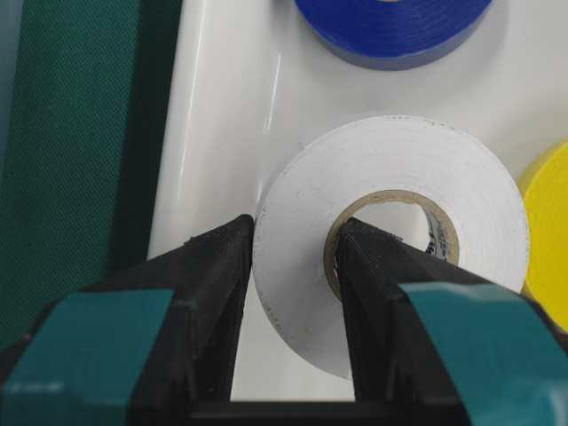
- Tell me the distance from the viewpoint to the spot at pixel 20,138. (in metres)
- 0.233 metres, roughly.
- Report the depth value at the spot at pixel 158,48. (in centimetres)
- Approximately 22.4 centimetres.
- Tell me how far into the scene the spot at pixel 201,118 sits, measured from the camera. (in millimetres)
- Around 189 millimetres.
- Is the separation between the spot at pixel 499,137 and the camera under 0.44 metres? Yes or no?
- Yes.
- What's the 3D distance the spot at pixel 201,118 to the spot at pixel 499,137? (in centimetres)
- 10.5 centimetres
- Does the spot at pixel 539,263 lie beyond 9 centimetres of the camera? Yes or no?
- Yes.
